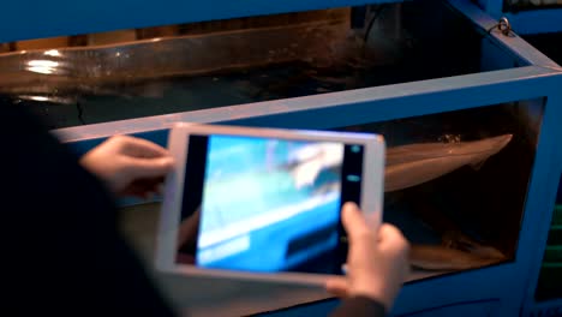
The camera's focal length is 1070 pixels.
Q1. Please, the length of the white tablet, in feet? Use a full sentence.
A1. The length of the white tablet is about 0.8 feet.

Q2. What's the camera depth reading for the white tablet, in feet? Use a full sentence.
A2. The white tablet appears at a camera distance of 3.9 feet.

